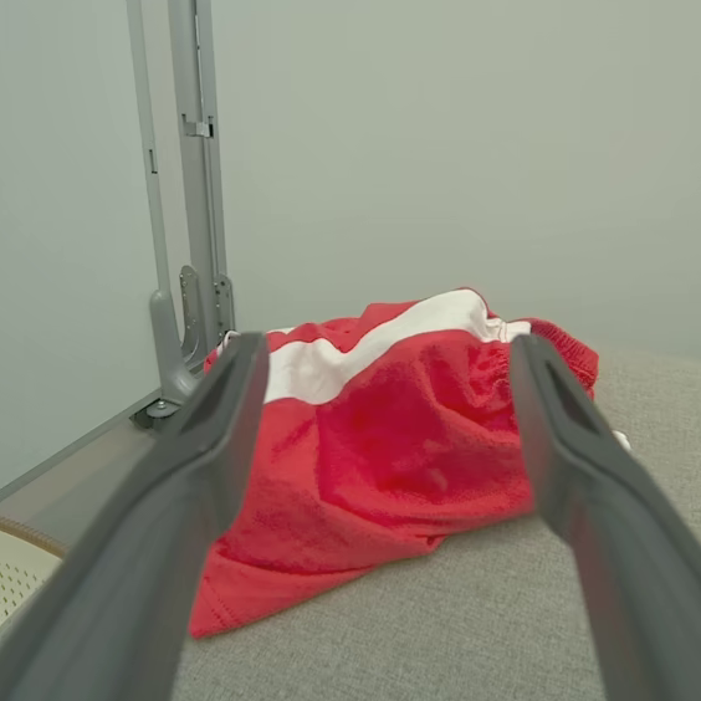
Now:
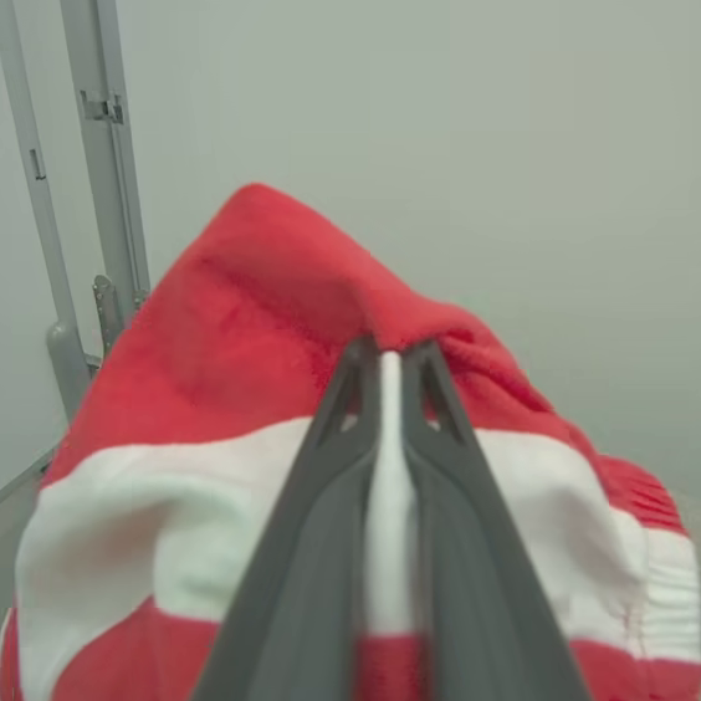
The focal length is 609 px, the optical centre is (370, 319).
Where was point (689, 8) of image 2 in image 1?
[634, 19]
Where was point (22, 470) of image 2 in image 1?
[120, 411]
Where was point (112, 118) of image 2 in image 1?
[205, 134]
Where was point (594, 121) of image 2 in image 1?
[573, 107]
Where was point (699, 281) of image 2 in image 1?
[666, 228]
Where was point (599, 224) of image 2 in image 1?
[584, 188]
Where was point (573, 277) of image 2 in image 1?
[567, 233]
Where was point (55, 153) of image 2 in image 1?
[163, 156]
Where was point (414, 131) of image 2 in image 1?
[438, 126]
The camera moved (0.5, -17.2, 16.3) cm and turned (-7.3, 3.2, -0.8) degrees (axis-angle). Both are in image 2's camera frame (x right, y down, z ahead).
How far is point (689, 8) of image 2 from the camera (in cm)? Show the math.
Same point in image 1: (634, 19)
Lens distortion: small
With the camera's turn undone = (634, 19) rotated by (7.3, -3.2, 0.8) degrees = (617, -72)
Shift in y = -72 − 8 = -80 px
Pixels from centre = -72 − 319 = -391 px
Depth = (focal length × move down − pixels from centre × move ahead) / shift = (609 × (-17.2) − (-391) × 16.3) / (-80) = (-10474.8 − (-6373.3)) / (-80) = -4101.5 / (-80) = 51.3 cm
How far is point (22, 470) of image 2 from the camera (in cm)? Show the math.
Same point in image 1: (120, 411)
Lens distortion: small
With the camera's turn undone = (120, 411) rotated by (7.3, -3.2, 0.8) degrees = (81, 330)
Shift in y = 330 − 470 = -140 px
Pixels from centre = 330 − 319 = 11 px
Depth = (focal length × move down − pixels from centre × move ahead) / shift = (609 × (-17.2) − 11 × 16.3) / (-140) = (-10474.8 − 179.3) / (-140) = -10654.1 / (-140) = 76.1 cm
